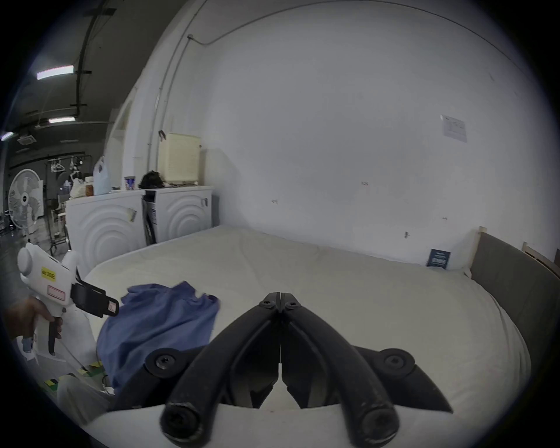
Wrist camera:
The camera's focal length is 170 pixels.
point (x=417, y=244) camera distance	84.5 centimeters
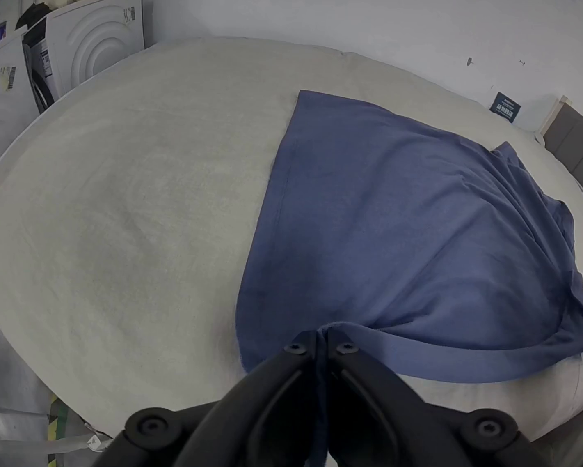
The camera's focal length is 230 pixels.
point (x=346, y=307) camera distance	17.8 centimeters
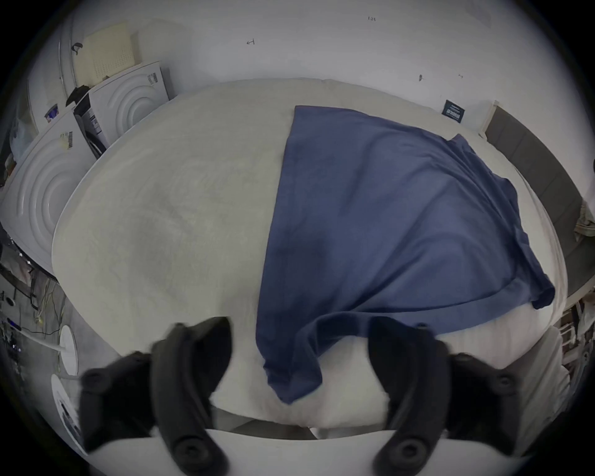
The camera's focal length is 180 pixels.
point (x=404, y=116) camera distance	41.3 centimeters
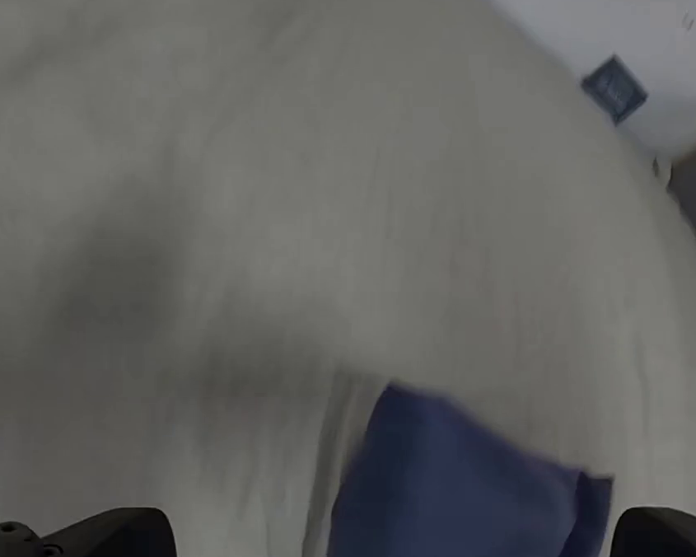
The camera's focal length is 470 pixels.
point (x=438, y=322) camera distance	28.5 centimeters
